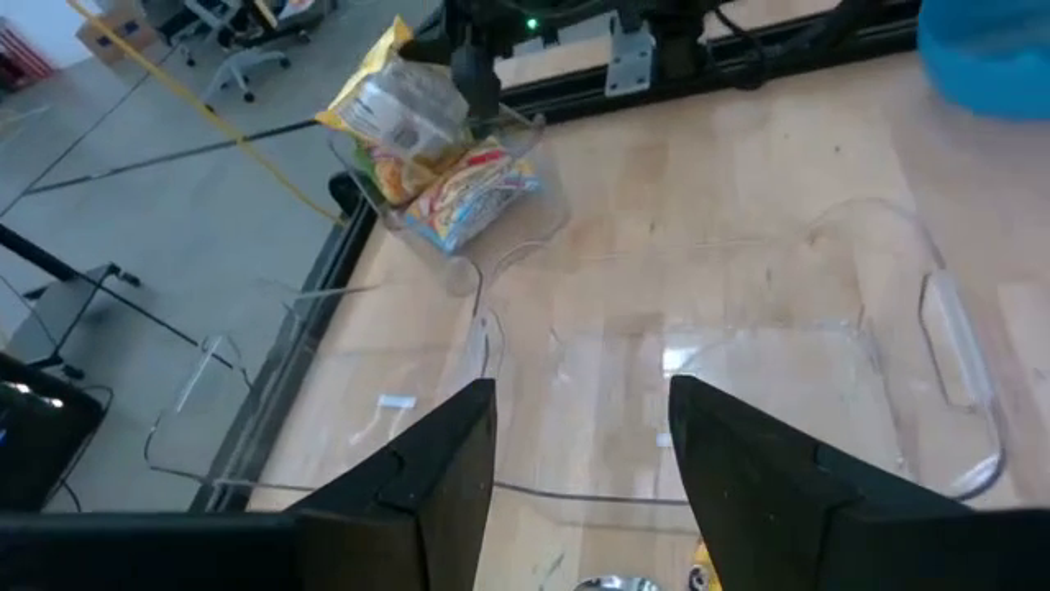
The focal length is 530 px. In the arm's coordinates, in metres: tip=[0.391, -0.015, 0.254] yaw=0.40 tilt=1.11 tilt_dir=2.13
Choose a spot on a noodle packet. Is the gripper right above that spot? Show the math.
Noodle packet: at (468, 187)
Where the gripper would land: below the picture
Offset right in the picture ≈ -0.128 m
Offset up in the picture ≈ 0.356 m
Picture right, in the arm's axes = (cos(yaw), sin(yaw)) = (cos(0.40), sin(0.40)) = (0.921, 0.389)
Picture up, in the arm's axes = (-sin(yaw), cos(yaw)) = (-0.389, 0.921)
Move = offset right × picture right + offset up × picture up = -0.128 × (0.921, 0.389) + 0.356 × (-0.389, 0.921) = (-0.256, 0.278) m
Target = tip + move = (0.391, -0.015) + (-0.256, 0.278) = (0.135, 0.263) m
Distance to move = √((-0.256)² + 0.278²) = 0.378 m
Lined up (within 0.02 m)? 0.378 ≥ 0.02, so no
